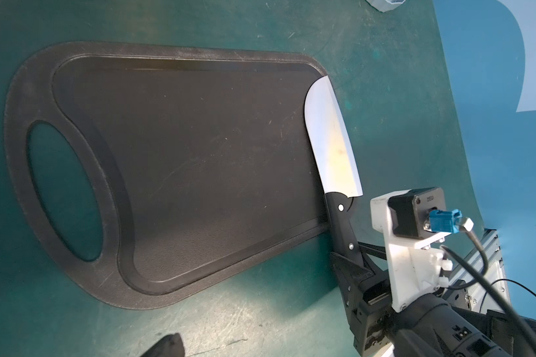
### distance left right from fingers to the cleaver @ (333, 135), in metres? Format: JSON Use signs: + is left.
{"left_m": -0.055}

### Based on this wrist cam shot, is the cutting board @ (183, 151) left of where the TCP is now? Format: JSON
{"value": true}

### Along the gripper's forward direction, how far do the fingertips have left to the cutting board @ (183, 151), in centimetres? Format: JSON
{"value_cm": 13.7}

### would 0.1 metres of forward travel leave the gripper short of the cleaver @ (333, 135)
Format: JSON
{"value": true}

